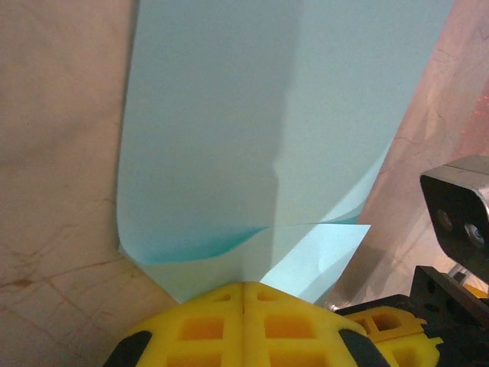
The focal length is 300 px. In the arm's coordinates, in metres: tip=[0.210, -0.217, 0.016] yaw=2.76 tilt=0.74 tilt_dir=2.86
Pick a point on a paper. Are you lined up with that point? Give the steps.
Paper: at (252, 115)
Spot straight below the gripper: (237, 294)
Error right in the picture ≈ 0.002 m
Error up in the picture ≈ 0.056 m
Picture right, in the arm's axes = (cos(yaw), sin(yaw)) = (cos(2.76), sin(2.76)) = (-0.928, 0.372)
Picture up, in the arm's axes = (-sin(yaw), cos(yaw)) = (-0.372, -0.928)
Move = error right × picture right + error up × picture up = 0.002 × (-0.928, 0.372) + 0.056 × (-0.372, -0.928) = (-0.023, -0.051) m
Goal = tip + move = (0.210, -0.217) + (-0.023, -0.051) = (0.187, -0.268) m
Length of the move = √((-0.023)² + (-0.051)²) = 0.056 m
Lined up (within 0.02 m)? 0.056 ≥ 0.02, so no
